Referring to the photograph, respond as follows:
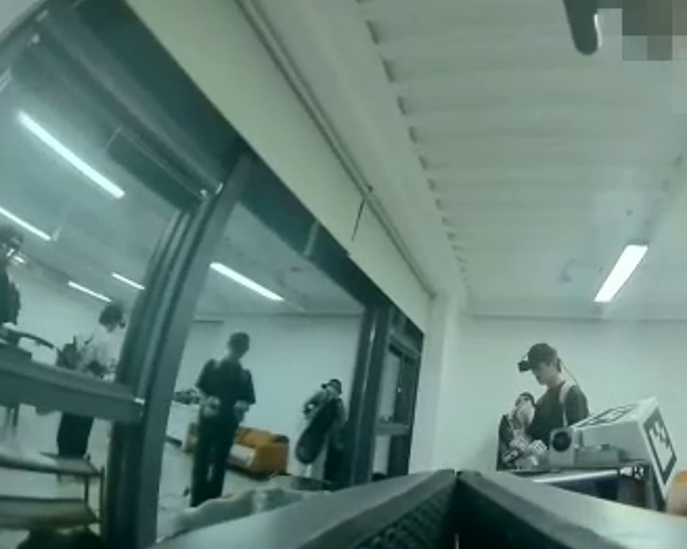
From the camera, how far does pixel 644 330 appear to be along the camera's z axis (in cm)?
282.2

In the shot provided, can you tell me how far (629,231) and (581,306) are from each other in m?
1.622

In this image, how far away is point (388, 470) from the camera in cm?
273.5

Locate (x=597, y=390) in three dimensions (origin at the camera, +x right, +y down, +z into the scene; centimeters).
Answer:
(304.0, 139.1, 282.9)

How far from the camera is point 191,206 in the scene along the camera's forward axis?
120.8 cm

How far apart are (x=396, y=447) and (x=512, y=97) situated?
3.085m

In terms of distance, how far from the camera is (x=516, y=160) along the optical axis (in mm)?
1908

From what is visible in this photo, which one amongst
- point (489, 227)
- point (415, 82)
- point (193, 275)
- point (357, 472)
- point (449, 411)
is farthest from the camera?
point (449, 411)

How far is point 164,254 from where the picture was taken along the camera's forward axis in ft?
3.779

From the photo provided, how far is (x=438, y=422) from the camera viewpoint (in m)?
2.874

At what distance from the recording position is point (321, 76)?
148.0 centimetres

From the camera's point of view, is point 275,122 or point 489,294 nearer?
point 275,122

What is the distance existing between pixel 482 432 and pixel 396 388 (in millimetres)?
1497

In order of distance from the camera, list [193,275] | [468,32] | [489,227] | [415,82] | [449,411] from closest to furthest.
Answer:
[193,275] → [468,32] → [415,82] → [489,227] → [449,411]

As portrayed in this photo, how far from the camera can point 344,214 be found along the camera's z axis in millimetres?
1929

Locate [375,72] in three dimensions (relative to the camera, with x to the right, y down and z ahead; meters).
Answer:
(0.119, -1.120, 1.657)

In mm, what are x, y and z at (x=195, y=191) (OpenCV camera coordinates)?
(-539, -301, 1175)

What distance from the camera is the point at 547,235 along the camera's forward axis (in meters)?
2.436

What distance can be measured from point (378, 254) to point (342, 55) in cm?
129.5

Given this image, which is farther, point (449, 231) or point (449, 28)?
point (449, 231)

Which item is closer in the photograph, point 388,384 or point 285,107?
point 285,107

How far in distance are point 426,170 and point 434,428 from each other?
2383 mm

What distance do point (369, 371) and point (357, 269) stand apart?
86.3 cm
